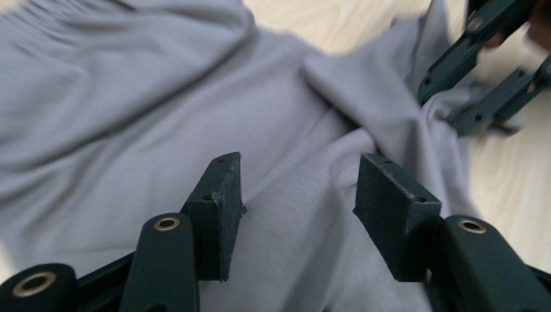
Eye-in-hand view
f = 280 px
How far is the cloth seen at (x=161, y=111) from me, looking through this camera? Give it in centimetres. approx. 17.2 cm
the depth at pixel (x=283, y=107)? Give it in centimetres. approx. 18.9 cm
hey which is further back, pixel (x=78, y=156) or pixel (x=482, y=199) pixel (x=482, y=199)
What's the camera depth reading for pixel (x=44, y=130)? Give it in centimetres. approx. 15.4 cm
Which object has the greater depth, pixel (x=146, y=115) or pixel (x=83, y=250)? pixel (x=146, y=115)
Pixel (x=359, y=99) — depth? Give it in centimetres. approx. 17.4 cm
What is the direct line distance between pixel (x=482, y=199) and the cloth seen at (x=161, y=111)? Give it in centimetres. approx. 20.7 cm
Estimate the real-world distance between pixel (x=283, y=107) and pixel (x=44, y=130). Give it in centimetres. approx. 13.8 cm
